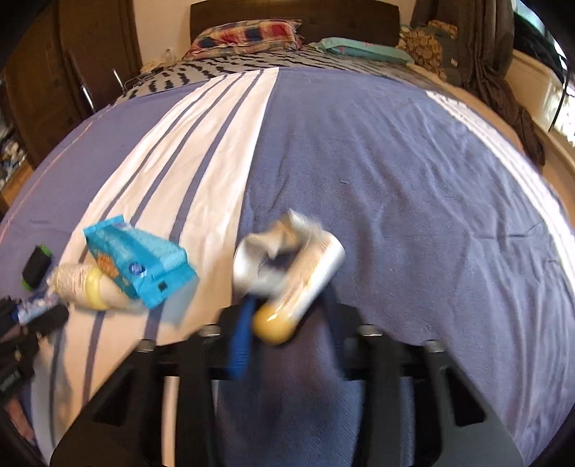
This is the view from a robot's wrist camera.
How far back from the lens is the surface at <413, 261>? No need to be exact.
approximately 128 millimetres

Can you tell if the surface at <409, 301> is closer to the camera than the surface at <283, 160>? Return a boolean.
true

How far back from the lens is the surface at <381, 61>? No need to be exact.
approximately 846 millimetres

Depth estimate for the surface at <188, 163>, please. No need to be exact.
approximately 207 millimetres

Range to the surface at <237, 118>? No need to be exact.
approximately 270 millimetres

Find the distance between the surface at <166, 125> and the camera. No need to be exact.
approximately 294 millimetres

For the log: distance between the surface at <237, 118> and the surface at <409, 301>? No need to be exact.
approximately 291 millimetres

